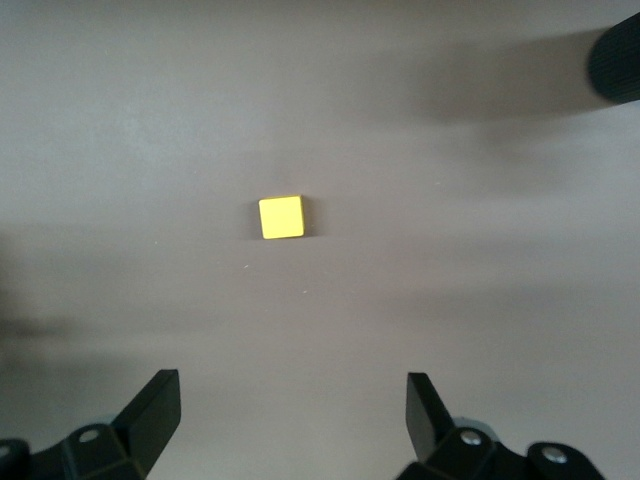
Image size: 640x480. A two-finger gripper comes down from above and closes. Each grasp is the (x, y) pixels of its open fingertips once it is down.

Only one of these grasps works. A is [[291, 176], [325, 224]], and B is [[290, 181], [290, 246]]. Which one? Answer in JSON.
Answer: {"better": "B", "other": "slips"}

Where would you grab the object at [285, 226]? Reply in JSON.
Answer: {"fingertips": [[257, 217], [311, 213]]}

